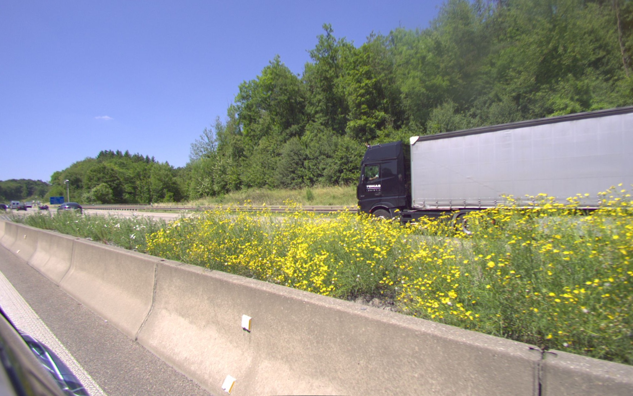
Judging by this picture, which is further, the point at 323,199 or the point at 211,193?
the point at 211,193

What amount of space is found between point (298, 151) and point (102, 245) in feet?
107

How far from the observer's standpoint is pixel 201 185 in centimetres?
5128

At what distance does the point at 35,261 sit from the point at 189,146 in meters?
69.5

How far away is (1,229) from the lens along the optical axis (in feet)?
43.8

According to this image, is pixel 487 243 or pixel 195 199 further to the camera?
pixel 195 199

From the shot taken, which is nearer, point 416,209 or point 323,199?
point 416,209

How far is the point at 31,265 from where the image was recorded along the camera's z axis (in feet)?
24.5

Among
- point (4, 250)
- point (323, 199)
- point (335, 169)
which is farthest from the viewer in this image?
point (335, 169)

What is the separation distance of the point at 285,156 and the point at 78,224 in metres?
30.8

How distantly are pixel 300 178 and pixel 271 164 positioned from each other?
17.2 feet

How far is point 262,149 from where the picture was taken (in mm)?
44902

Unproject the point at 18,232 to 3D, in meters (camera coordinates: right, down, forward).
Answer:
(-9.13, 1.09, 10.23)

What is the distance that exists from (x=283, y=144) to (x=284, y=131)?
3.26 meters

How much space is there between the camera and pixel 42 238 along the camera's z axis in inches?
305

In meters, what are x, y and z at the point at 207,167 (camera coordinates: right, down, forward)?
(-16.91, -4.67, 53.52)

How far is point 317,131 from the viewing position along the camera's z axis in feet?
142

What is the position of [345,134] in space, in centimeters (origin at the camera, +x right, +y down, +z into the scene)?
(424, -767, 4138)

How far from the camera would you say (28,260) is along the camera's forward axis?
7.97 m

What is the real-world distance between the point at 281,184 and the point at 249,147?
645 inches

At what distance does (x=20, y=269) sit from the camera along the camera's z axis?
7.48 m

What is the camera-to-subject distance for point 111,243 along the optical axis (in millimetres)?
6209

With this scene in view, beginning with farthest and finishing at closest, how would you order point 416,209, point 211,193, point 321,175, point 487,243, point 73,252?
point 211,193
point 321,175
point 416,209
point 73,252
point 487,243
